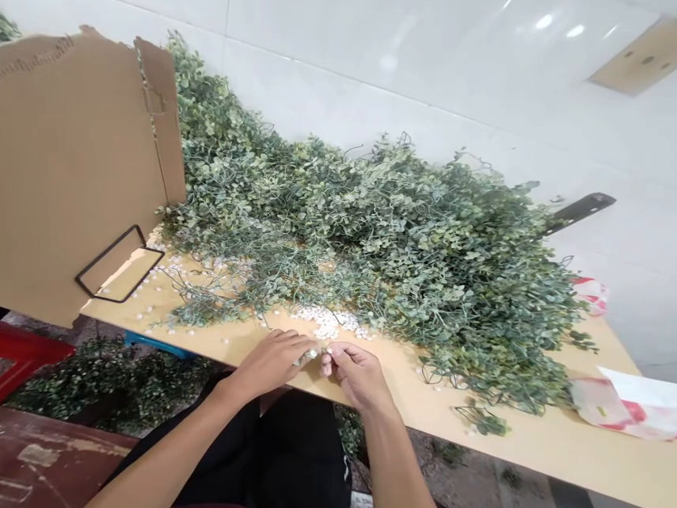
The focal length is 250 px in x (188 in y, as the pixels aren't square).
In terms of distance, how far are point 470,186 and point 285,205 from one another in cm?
37.1

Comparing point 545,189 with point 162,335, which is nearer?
point 162,335

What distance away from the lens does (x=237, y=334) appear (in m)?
0.381

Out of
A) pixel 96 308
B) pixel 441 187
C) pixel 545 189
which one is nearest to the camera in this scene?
pixel 96 308

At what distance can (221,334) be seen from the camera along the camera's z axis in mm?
367

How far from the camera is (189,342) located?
0.343 m

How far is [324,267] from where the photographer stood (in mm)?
567

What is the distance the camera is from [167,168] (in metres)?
0.374

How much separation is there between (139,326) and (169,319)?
0.059m

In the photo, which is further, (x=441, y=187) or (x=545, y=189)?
(x=545, y=189)

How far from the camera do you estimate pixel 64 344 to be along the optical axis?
2.468 ft

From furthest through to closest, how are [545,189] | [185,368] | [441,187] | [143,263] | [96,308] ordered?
[185,368] > [545,189] > [441,187] > [143,263] > [96,308]

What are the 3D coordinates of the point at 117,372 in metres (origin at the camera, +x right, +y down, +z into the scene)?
(-0.831, 0.601, 0.763)

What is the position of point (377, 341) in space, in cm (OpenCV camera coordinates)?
(6.7, 21.9, 49.5)

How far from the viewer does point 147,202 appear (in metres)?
0.383

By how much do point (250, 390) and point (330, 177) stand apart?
557 millimetres

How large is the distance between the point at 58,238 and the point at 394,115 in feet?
2.258

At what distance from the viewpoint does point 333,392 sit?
0.384 m

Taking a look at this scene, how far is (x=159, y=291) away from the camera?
1.230ft

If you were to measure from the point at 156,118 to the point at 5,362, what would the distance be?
134.6 centimetres

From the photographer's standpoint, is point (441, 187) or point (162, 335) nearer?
point (162, 335)

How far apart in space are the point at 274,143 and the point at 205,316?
52.0cm

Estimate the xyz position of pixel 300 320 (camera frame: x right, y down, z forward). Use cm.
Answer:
(-7.1, 16.1, 44.5)
